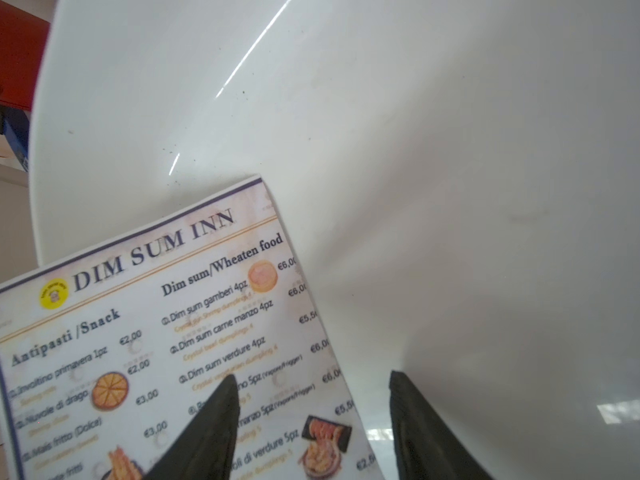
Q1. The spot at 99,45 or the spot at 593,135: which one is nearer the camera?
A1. spot at 593,135

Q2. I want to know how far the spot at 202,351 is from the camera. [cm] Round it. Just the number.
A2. 12

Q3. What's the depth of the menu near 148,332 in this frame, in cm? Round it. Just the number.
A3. 12

